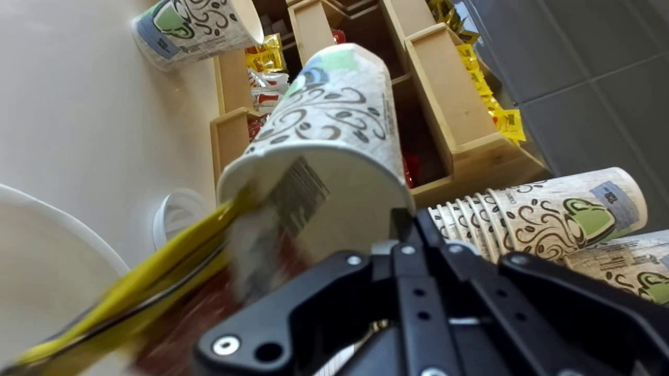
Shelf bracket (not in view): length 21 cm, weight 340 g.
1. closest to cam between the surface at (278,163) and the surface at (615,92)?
surface at (278,163)
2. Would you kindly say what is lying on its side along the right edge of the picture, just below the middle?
It is a stack of paper cups.
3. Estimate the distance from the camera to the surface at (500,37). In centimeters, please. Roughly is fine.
67
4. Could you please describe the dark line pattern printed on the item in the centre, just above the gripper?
It has dark curling swirls with small coffee-bean shapes.
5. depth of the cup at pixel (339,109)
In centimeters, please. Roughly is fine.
16
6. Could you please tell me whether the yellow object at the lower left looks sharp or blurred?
It looks blurred.
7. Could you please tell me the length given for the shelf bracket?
The shelf bracket's length is given as 21 cm.
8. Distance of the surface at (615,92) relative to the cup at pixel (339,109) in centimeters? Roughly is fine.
62
